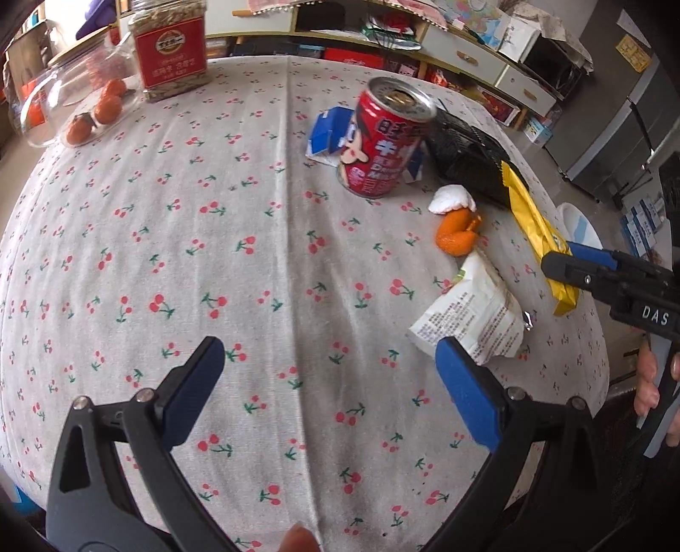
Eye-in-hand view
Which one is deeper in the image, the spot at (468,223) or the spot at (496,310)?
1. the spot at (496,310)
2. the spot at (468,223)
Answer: 2.
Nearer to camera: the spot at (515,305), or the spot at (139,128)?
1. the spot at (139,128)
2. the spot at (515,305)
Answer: 2.
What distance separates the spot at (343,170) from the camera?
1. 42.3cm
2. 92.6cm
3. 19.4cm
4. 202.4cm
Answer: 3.
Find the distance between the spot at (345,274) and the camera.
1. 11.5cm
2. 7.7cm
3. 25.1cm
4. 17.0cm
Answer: 4.
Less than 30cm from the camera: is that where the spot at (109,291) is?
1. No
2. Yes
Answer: 2.
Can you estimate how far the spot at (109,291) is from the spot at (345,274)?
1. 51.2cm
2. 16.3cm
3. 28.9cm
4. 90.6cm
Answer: 2.
